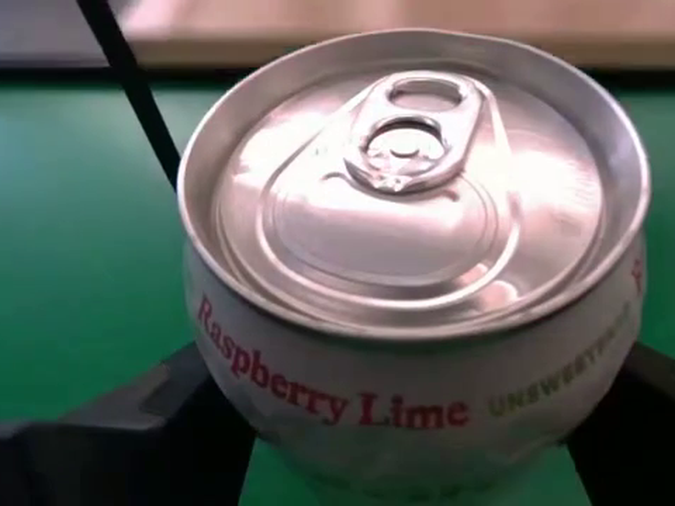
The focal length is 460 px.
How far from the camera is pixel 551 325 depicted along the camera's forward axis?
0.192 feet

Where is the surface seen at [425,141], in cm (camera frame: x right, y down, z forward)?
(1.6, -2.0, 8.0)

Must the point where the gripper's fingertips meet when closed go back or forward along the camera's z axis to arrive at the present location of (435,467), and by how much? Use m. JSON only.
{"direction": "back", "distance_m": 0.044}

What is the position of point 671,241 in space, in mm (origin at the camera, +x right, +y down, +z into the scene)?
(217, -8, 279)

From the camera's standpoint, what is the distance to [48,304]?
28.5cm

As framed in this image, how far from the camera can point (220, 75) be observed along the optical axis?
0.413 m

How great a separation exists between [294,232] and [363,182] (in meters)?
0.014

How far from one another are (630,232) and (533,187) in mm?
16

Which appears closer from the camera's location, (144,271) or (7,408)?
(7,408)

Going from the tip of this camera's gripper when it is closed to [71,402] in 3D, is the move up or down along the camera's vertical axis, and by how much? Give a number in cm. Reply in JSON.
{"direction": "down", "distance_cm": 6.1}

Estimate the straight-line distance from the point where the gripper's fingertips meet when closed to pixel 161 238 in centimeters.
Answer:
24.4

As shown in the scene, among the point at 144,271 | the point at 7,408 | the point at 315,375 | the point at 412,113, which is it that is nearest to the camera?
the point at 315,375

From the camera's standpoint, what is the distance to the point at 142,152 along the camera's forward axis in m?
0.363

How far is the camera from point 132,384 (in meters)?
0.070

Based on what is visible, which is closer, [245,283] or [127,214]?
[245,283]

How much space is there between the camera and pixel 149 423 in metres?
0.059

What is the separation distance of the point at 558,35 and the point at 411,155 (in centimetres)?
39.7

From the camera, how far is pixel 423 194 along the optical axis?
0.073 metres

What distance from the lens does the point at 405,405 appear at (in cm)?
6.0

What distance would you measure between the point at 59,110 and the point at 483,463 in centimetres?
45.3

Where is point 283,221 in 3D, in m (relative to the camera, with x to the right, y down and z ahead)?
(-0.009, -0.005, 0.074)

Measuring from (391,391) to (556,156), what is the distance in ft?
0.161

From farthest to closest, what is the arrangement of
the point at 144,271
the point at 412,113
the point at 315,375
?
the point at 144,271, the point at 412,113, the point at 315,375

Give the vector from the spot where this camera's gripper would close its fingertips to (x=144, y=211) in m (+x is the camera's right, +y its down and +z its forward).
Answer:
(-0.152, -0.047, 0.217)

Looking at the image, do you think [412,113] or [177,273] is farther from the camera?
[177,273]

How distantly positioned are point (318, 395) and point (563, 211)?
46 millimetres

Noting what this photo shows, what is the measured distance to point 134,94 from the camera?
7.12 inches
